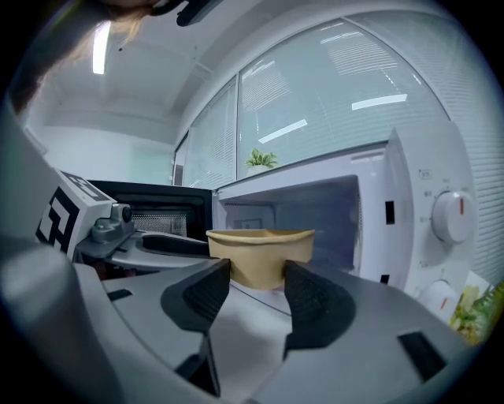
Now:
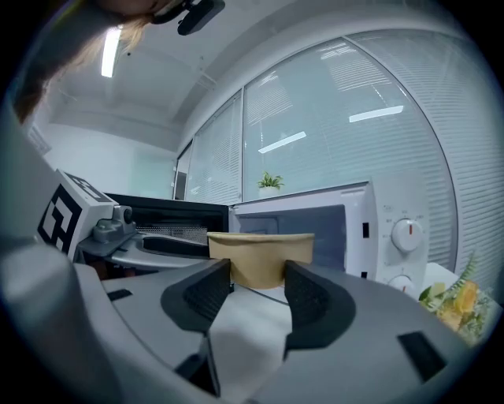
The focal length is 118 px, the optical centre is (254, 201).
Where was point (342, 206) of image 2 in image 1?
[355, 177]
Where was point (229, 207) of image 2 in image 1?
[214, 191]
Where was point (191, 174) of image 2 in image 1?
[188, 166]
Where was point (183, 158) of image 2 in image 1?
[180, 151]
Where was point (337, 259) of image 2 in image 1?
[344, 256]
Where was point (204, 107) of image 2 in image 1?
[200, 98]
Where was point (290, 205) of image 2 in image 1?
[283, 181]
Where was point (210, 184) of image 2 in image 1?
[207, 176]
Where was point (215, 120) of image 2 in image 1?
[211, 110]
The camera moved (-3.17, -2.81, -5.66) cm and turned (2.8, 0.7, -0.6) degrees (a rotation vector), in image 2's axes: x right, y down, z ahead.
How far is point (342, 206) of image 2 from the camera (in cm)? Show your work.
Match in image 1: (355, 177)
Lens distortion: too large to triangulate
Estimated depth ≈ 17.1 cm
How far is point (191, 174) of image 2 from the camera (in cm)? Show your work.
Match in image 1: (188, 166)
Lens distortion: too large to triangulate
Estimated depth ≈ 142.1 cm
